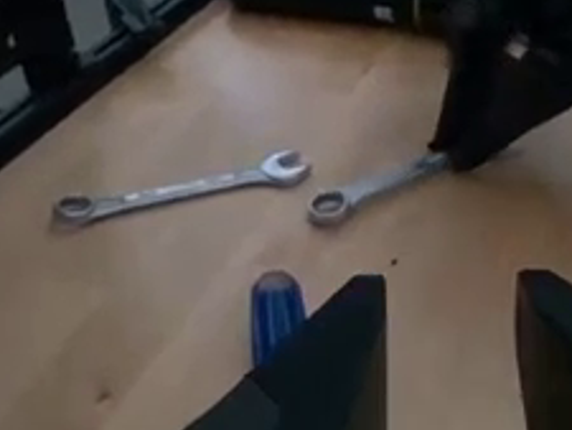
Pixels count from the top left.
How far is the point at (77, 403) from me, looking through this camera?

357 mm.

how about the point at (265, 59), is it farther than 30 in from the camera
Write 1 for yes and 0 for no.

0

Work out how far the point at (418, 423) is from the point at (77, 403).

142 mm.

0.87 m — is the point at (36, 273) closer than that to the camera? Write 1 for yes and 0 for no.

1

